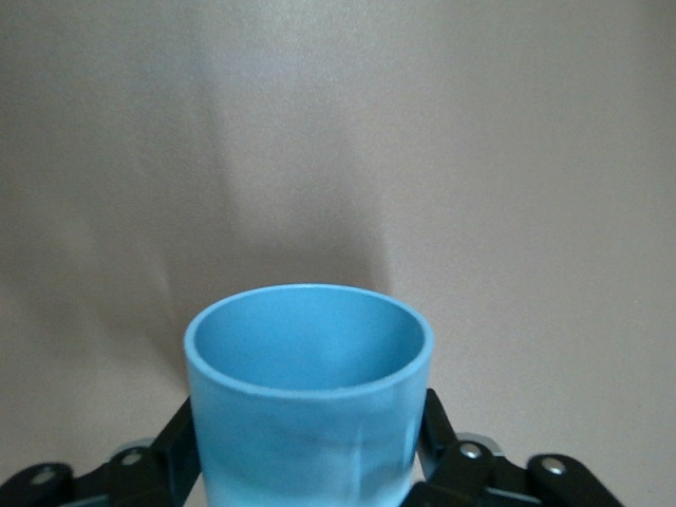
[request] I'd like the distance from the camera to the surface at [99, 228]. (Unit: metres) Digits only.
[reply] 0.156
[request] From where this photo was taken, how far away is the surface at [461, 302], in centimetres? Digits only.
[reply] 19.0
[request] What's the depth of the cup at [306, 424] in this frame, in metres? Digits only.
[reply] 0.099
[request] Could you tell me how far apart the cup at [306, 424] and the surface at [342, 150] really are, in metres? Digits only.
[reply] 0.111
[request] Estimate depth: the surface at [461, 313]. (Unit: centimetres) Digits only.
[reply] 19.1
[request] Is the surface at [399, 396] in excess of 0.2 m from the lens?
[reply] No.
